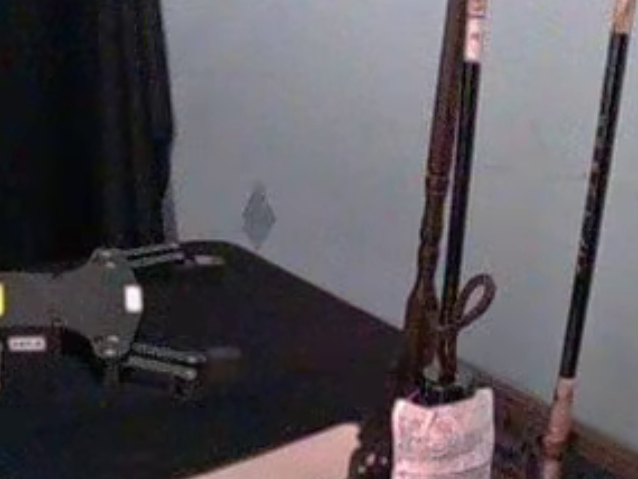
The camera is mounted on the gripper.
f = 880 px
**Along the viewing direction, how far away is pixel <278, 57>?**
roughly 91 cm

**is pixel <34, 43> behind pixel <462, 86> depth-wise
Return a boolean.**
true

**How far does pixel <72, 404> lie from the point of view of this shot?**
roughly 67 cm

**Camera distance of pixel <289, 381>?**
roughly 70 cm

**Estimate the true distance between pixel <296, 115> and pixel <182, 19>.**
roughly 25 cm

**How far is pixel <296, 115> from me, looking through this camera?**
roughly 91 cm

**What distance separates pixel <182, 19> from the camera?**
roughly 107 cm

